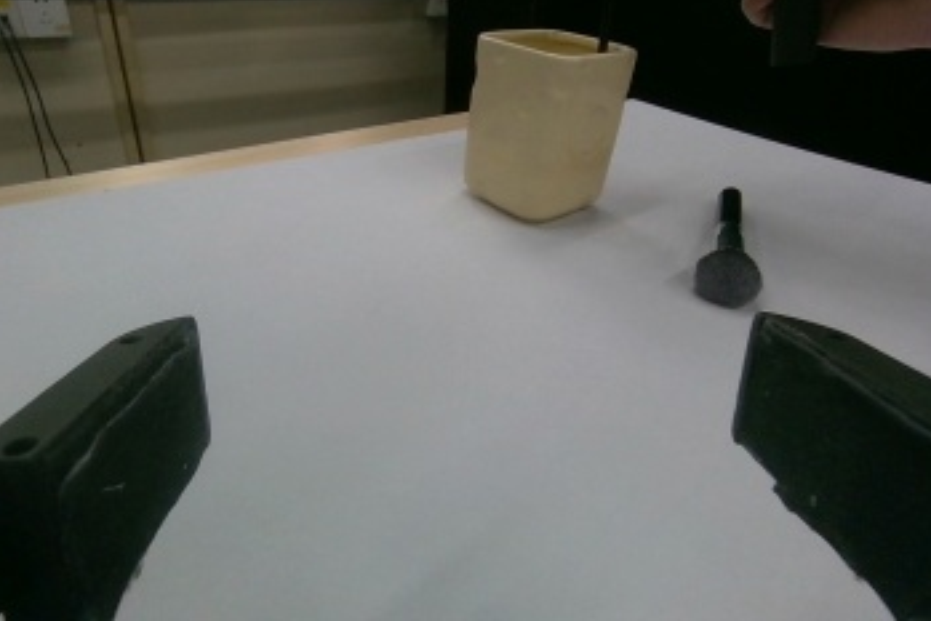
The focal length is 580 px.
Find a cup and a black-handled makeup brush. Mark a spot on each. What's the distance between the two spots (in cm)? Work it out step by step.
Cup: at (553, 83), depth ≈ 33.7 cm
Black-handled makeup brush: at (729, 281), depth ≈ 31.4 cm
Offset in the image plane ≈ 14.7 cm
Depth offset = 33.7 - 31.4 = 2.3 cm
Total distance = √(offset in the image plane² + depth offset²) = √(14.7² + 2.3²) = 14.9 cm
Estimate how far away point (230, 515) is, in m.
0.19
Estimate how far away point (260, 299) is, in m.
0.30
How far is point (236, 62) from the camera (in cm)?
146.2
